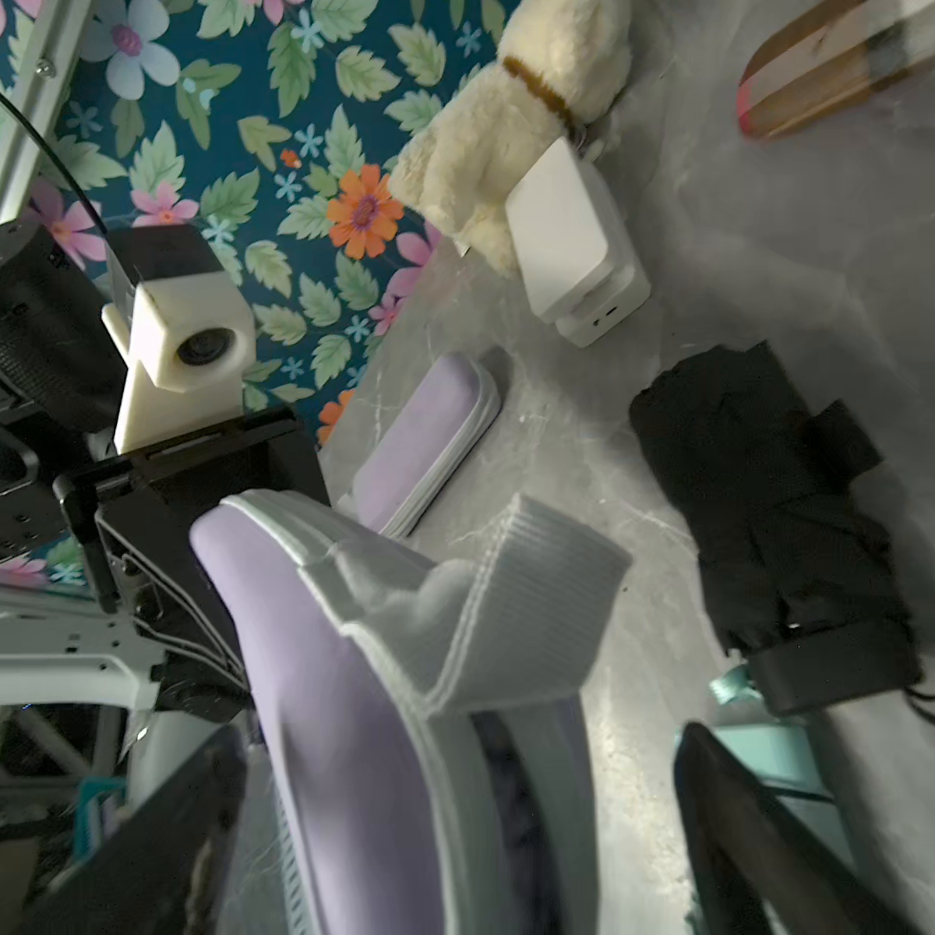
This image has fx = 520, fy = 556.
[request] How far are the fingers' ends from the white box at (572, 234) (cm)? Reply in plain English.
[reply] Straight-line range from the fingertips to the white box at (572, 234): 34 cm.
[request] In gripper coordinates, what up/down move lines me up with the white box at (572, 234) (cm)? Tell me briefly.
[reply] The gripper should go 5 cm up.
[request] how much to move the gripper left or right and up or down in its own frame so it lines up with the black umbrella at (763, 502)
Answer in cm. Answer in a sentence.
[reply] It's 14 cm to the right and 3 cm down in the gripper's frame.
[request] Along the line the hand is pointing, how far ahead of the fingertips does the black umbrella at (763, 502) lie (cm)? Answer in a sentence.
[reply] The forward offset of the black umbrella at (763, 502) from the gripper's fingertips along the gripper's pointing direction is 13 cm.
